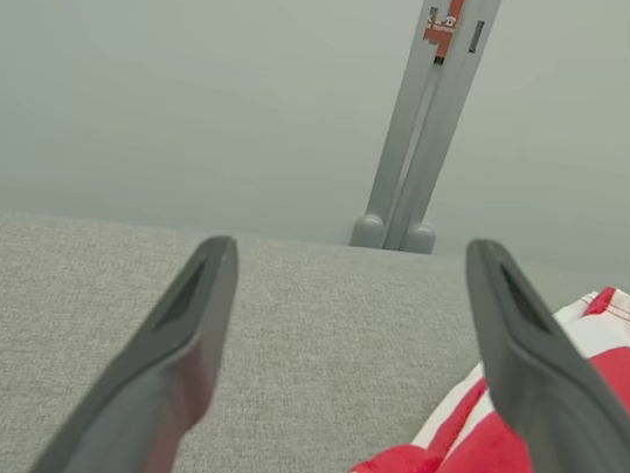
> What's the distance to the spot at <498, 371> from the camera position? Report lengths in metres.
Roughly 0.085 metres from the viewpoint.
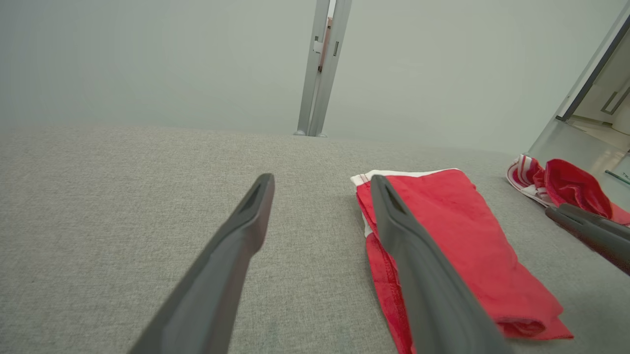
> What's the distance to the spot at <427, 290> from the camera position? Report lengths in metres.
Roughly 0.062 metres from the viewpoint.
